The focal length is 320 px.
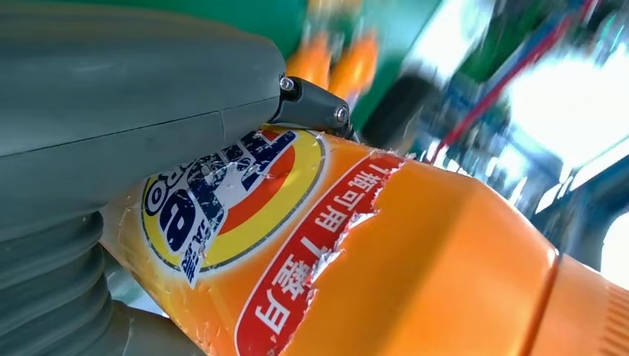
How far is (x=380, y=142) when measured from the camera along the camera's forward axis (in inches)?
32.17

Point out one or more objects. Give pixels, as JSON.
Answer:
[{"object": "torn label", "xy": [245, 215]}]
